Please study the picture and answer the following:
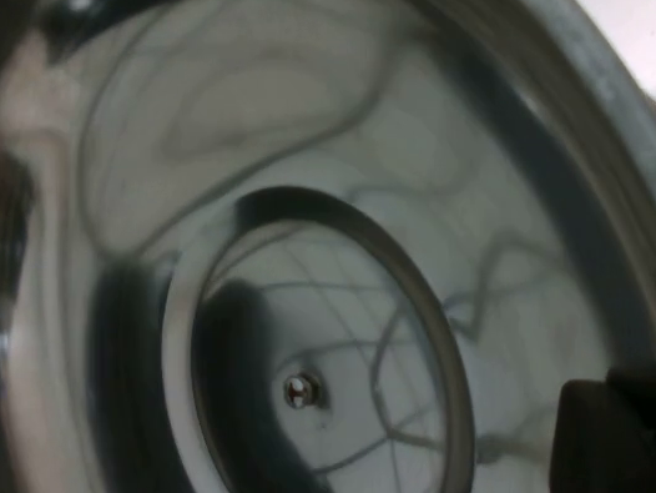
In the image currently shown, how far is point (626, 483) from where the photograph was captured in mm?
81

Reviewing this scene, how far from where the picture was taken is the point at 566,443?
105 millimetres

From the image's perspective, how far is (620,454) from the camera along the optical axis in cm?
8.7

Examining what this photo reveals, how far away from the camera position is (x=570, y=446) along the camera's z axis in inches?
4.02

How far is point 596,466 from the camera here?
3.37 inches
